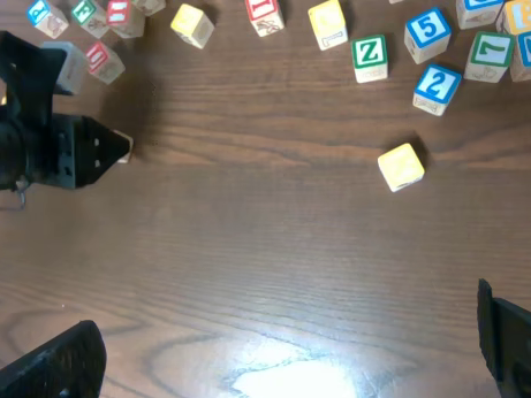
Taking error as where the robot ended minus where it should be, in image x increasing rightward: if it should be at the plain yellow cube at 402,168 but ended at the red-lettered block at 105,63, is the error negative or positive?
Negative.

If this photo were placed immediately to the right of another photo, would the plain yellow cube at 402,168 be closer to the join than to this photo's outer edge?
No.

If every pixel's x were replaced by width minus x, which side would the red-lettered block at 105,63 land on, right or left?
Right.

